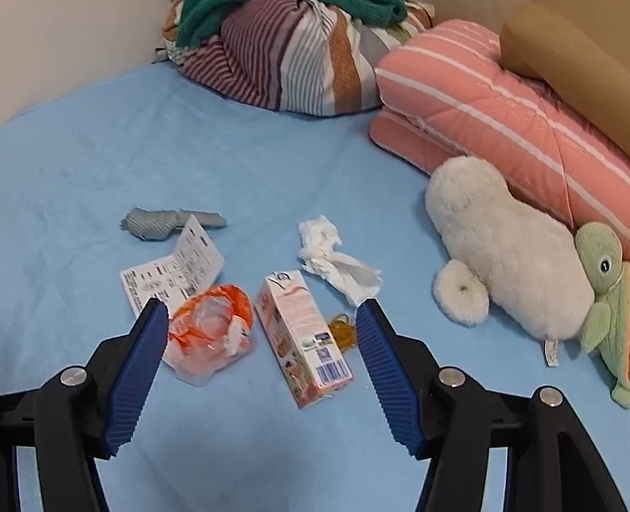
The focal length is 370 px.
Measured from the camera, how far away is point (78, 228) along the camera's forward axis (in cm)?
40.1

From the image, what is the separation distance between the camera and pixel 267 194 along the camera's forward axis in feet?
1.60

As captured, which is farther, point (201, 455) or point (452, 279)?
point (452, 279)

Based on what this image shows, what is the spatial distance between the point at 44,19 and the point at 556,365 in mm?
1089

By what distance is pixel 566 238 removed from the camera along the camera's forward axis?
369 mm

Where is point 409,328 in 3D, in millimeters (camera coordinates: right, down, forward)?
(102, 79, 381)

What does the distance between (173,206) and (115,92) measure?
423mm

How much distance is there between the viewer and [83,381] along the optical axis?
69mm

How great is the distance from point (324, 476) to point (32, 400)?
10.72 inches

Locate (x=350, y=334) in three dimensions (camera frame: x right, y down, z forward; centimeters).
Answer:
(3.6, 7.8, 35.5)

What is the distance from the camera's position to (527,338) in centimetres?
38.9

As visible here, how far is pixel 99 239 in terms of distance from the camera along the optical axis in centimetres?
39.7

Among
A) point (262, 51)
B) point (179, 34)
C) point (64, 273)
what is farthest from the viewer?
point (179, 34)

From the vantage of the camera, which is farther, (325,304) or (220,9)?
(220,9)

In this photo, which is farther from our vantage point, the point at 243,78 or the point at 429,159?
the point at 243,78

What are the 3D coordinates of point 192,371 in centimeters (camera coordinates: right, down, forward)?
(-10.3, 10.2, 29.4)

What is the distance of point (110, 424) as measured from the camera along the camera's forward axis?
65mm

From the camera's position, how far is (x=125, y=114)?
0.59m

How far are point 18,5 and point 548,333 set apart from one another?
1073 mm

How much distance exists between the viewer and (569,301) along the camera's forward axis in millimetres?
349

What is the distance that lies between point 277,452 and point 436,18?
962 mm

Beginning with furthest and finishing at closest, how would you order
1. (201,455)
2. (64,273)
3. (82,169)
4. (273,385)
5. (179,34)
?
(179,34) → (82,169) → (64,273) → (273,385) → (201,455)

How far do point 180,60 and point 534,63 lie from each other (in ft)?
2.33
